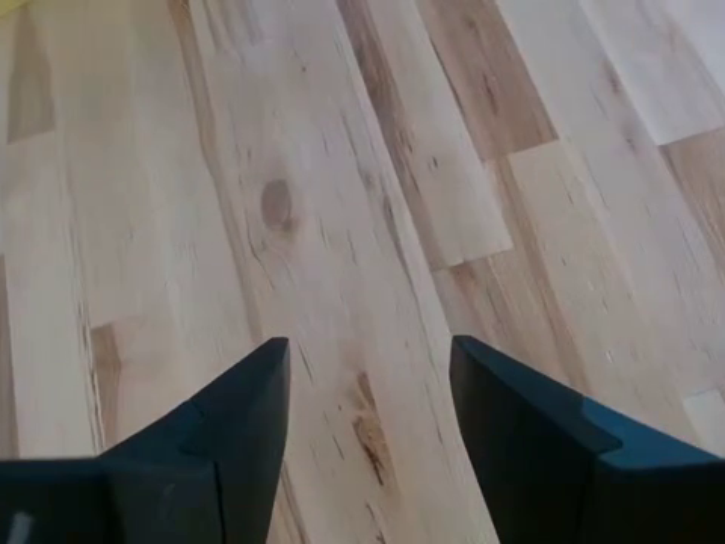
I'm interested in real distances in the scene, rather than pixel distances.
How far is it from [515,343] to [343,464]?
99 millimetres

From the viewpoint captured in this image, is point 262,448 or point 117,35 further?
point 117,35

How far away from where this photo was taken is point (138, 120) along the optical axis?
0.912ft

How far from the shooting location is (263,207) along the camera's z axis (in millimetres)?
261

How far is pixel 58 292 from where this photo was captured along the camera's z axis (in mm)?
251

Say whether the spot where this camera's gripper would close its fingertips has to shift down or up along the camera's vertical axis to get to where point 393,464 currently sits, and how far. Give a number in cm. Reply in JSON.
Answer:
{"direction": "down", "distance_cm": 6.9}

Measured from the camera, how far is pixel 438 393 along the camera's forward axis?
9.18 inches

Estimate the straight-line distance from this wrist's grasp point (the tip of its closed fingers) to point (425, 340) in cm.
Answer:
13.4

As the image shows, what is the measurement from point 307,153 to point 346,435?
0.149 meters

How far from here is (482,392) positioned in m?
0.089

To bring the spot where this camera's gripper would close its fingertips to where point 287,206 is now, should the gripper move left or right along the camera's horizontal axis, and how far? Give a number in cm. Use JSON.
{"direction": "left", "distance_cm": 4.2}

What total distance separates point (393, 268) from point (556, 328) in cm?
8.2

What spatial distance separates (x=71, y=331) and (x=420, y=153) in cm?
20.8

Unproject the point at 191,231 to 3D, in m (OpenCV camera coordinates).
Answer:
(-0.093, -0.022, 0.258)

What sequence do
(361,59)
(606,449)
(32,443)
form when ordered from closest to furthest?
(606,449), (32,443), (361,59)

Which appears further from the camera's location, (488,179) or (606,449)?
(488,179)

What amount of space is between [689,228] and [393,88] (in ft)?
0.548

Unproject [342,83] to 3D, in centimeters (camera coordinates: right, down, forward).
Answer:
(-1.2, -10.7, 28.0)

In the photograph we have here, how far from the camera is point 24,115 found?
0.923 feet

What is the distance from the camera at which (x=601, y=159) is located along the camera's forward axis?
263mm

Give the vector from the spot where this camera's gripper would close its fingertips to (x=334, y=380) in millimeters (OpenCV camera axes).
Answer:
(-16, 33, 126)

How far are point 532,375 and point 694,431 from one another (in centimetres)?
19.0

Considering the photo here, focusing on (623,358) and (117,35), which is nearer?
(623,358)

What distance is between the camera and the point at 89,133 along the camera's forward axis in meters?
0.277

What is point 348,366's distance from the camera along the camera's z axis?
23.7 centimetres

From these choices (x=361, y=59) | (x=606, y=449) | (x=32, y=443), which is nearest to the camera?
(x=606, y=449)

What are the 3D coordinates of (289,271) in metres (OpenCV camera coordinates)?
(-0.038, 0.000, 0.251)
